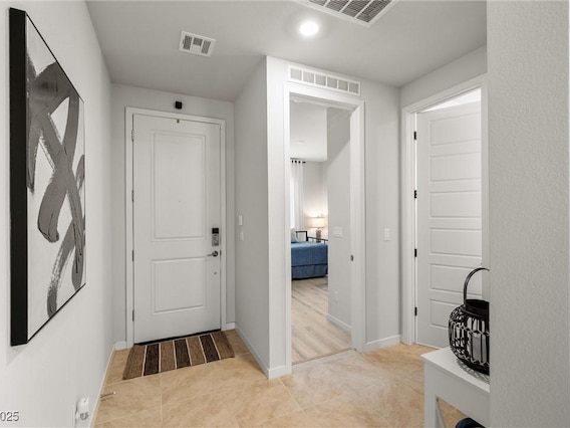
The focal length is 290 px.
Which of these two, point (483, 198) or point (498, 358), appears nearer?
point (498, 358)

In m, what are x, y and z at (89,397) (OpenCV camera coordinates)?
(-1.21, 1.13, 1.78)

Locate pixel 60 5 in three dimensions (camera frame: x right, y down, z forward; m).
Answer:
(-1.00, -0.93, 1.29)

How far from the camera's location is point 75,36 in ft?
4.97

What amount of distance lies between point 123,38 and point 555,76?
249 cm

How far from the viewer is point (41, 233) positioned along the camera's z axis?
998mm

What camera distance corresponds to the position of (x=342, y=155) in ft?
10.8

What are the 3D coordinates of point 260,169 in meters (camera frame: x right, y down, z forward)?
(-0.21, -0.39, 2.51)

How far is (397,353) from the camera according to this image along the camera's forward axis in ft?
9.09

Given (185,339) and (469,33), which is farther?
(185,339)

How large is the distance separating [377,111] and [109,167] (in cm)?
264

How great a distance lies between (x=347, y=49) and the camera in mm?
2310

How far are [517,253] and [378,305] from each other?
232 centimetres

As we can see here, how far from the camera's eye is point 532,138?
2.31 feet

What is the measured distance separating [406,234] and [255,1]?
238 centimetres

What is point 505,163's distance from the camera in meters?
0.76

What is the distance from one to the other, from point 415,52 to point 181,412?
323 cm

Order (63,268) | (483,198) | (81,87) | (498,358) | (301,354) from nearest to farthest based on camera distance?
1. (498,358)
2. (63,268)
3. (81,87)
4. (483,198)
5. (301,354)

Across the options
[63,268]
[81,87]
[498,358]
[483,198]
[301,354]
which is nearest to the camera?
[498,358]

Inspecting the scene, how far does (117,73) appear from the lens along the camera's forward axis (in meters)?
2.64

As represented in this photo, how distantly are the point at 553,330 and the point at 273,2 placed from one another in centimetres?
202

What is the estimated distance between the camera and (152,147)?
299 cm

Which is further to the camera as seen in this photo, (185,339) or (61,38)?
(185,339)
